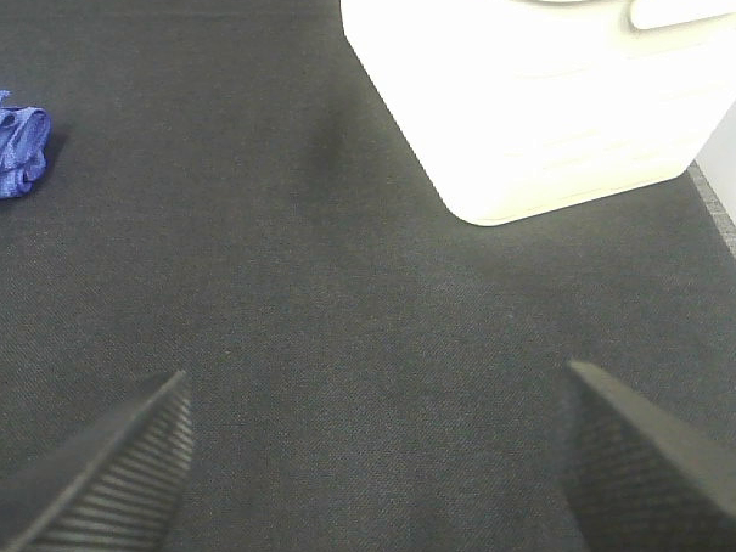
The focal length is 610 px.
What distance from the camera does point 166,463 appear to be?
10.6 centimetres

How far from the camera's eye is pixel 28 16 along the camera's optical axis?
554 millimetres

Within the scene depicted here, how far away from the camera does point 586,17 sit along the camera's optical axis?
0.269 metres

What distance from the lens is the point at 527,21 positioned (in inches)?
10.53

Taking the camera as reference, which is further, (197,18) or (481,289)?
(197,18)

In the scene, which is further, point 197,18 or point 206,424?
point 197,18

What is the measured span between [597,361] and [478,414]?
8.1 centimetres

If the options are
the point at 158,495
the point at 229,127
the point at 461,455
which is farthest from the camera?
the point at 229,127

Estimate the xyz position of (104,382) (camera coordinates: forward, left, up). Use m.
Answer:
(0.366, 0.157, -0.063)

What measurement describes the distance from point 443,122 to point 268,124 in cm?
17.1

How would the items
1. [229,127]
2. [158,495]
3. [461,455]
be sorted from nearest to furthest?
[158,495] → [461,455] → [229,127]

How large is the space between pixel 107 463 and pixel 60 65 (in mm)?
532

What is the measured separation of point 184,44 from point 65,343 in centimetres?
29.5

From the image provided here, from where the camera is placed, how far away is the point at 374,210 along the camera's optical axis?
1.437 feet

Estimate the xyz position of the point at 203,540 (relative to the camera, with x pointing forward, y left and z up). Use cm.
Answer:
(31.7, 8.3, -13.4)

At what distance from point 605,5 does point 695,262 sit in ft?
0.705

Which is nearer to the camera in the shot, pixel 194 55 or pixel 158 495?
pixel 158 495

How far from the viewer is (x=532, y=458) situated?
334mm

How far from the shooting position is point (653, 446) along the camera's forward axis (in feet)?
0.283

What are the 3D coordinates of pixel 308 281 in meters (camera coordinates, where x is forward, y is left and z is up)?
(0.403, 0.040, -0.004)

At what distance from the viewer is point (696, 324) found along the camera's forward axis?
1.251 ft

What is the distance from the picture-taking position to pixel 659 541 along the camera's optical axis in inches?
3.34

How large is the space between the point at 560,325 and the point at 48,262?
340 mm
